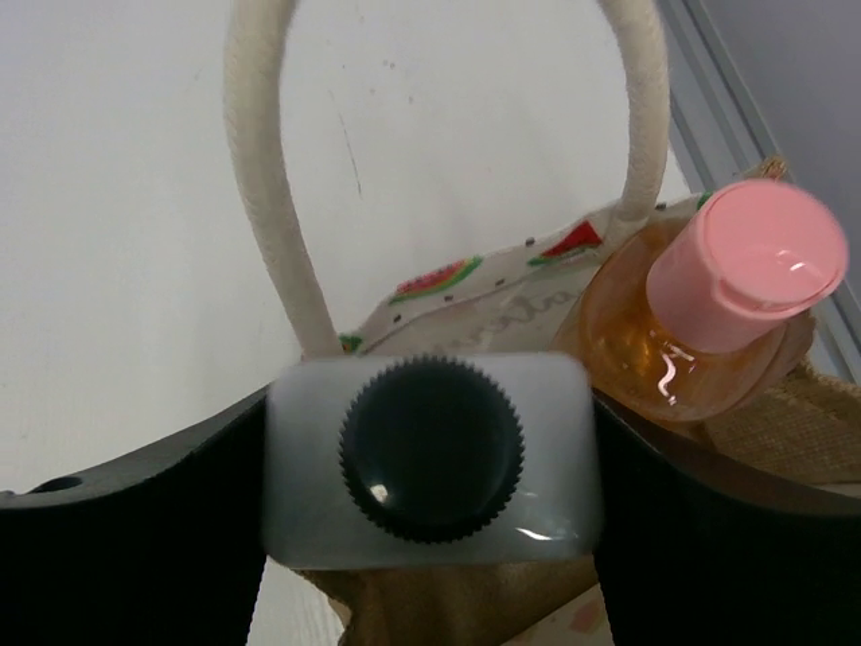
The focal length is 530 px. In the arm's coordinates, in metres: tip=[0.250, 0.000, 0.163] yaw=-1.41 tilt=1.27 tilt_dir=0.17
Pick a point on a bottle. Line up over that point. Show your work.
Bottle: at (682, 316)
Going straight down, the gripper lands at: (448, 458)
Gap right in the image: about 0.057 m
Gap up in the image: about 0.004 m
Image right, in the arm's axes = (cos(yaw), sin(yaw)) = (cos(-1.41), sin(-1.41)) = (0.160, -0.987)
Image up, in the arm's axes = (-sin(yaw), cos(yaw)) = (0.987, 0.160)
Move = gap right * image right + gap up * image up = 0.057 * (0.160, -0.987) + 0.004 * (0.987, 0.160) = (0.013, -0.056) m
Target = tip + move = (0.250, 0.000) + (0.013, -0.056) = (0.263, -0.056) m
Length of the move = sqrt(0.013^2 + (-0.056)^2) = 0.057 m
Already lined up (within 0.02 m)? 0.057 >= 0.02, so no
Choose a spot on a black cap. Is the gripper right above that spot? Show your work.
Black cap: at (432, 438)
Going straight down, the gripper lands at: (448, 458)
Gap right in the image: about 0.002 m
Gap up in the image: about -0.023 m, after correcting for the viewing angle (in raw pixels, the point is above the landing spot)
Image right, in the arm's axes = (cos(yaw), sin(yaw)) = (cos(-1.41), sin(-1.41)) = (0.160, -0.987)
Image up, in the arm's axes = (-sin(yaw), cos(yaw)) = (0.987, 0.160)
Move = gap right * image right + gap up * image up = 0.002 * (0.160, -0.987) + (-0.023) * (0.987, 0.160) = (-0.022, -0.006) m
Target = tip + move = (0.250, 0.000) + (-0.022, -0.006) = (0.228, -0.006) m
Length of the move = sqrt((-0.022)^2 + (-0.006)^2) = 0.023 m
Lined up (within 0.02 m)? 0.023 >= 0.02, so no
